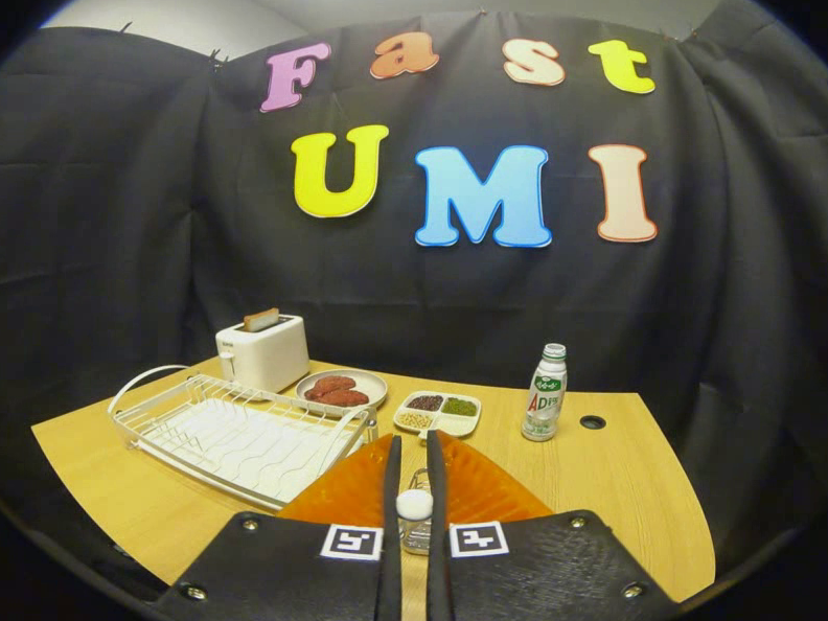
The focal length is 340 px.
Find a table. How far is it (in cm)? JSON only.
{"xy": [627, 476], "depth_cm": 38.7}
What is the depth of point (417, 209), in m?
0.846
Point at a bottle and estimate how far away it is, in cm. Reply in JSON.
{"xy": [545, 394], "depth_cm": 50.6}
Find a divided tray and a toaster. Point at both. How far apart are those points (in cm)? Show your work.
Divided tray: pixel (438, 413), depth: about 61.8 cm
Toaster: pixel (262, 352), depth: about 63.4 cm
Difference across the image: about 37.3 cm
Depth difference = 63.4 - 61.8 = 1.6 cm
Straight-line distance = sqrt(difference across the image^2 + depth difference^2) = sqrt(37.3^2 + 1.6^2) = 37.3 cm
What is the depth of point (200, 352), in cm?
104.6
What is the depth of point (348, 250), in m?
0.902
